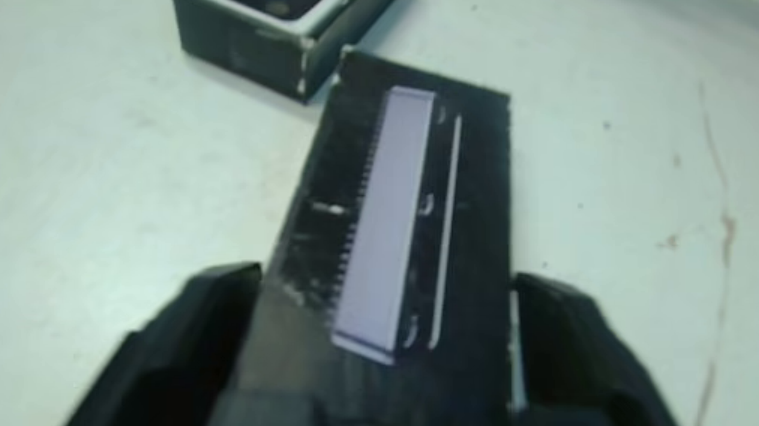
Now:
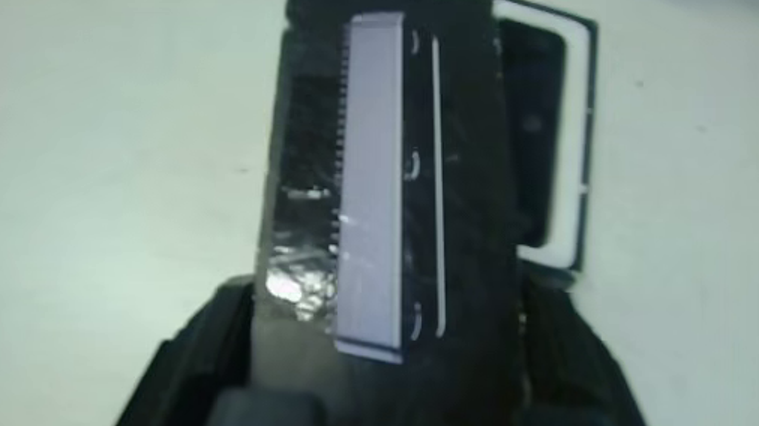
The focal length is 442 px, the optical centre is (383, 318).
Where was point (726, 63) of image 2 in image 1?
[568, 19]
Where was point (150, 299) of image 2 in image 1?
out of view
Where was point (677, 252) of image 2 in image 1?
hidden
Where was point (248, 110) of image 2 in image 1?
out of view
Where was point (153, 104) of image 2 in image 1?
out of view
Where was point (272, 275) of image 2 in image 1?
moved
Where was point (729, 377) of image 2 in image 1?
hidden
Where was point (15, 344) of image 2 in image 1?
out of view
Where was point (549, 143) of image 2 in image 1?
out of view
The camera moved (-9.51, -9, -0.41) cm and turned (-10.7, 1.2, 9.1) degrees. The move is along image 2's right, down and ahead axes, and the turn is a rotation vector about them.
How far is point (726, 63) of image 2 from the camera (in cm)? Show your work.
In image 1: (568, 19)
Lens distortion: small
With the camera's turn undone = (568, 19) rotated by (10.7, -1.2, -9.1) degrees = (523, -148)
Parallax in y = -148 - 63 = -211 px
Pixels from centre = -148 - 318 = -466 px
Depth = (focal length * move down - pixels from centre * move ahead) / parallax = (442 * (-9) - (-466) * (-0.41)) / (-211) = (-3978 - 191.06) / (-211) = -4169.06 / (-211) = 19.8 cm
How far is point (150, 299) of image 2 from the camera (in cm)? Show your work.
In image 1: out of view, so can't triangulate
Estimated depth ≈ 12.3 cm
